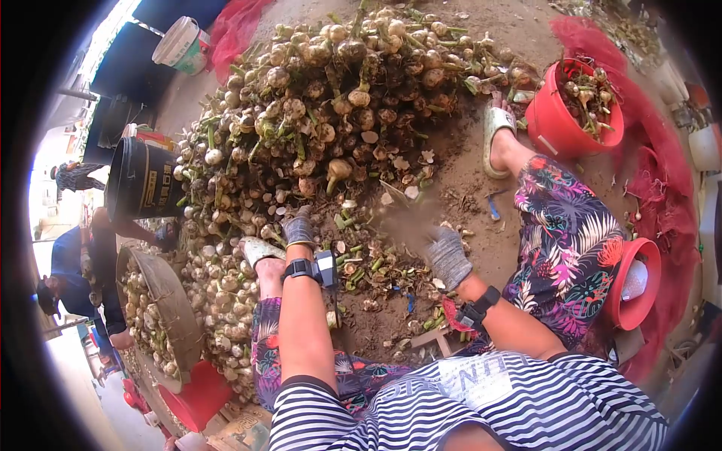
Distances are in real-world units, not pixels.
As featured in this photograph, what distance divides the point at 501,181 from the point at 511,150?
146 millimetres

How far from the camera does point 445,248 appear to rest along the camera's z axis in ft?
1.116

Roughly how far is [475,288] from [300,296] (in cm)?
28.0

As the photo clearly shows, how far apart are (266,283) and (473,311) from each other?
54.3cm

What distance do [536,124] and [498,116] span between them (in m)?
0.113

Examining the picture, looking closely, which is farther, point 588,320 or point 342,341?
point 342,341

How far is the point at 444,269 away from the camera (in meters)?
0.335

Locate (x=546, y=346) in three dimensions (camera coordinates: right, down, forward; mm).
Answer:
(243, 168, 247)

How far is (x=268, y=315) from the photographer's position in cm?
50.8

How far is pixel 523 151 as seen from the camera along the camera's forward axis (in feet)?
1.440

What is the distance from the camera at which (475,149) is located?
599 mm

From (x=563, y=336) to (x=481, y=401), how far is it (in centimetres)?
18.6

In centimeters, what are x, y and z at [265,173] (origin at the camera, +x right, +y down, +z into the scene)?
(-37.7, -19.0, 66.7)

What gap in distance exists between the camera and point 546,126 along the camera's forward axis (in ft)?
1.483

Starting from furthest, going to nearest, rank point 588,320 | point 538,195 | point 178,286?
point 178,286, point 538,195, point 588,320

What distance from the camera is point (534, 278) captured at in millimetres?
314

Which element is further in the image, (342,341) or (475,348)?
(342,341)

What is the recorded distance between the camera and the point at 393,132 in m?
0.581

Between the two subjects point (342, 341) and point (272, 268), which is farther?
point (342, 341)

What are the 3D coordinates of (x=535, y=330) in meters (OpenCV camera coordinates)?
(0.226, 0.144, 0.264)

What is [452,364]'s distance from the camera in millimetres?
289

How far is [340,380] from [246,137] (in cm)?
69.7

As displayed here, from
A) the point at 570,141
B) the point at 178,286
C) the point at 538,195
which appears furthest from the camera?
the point at 178,286
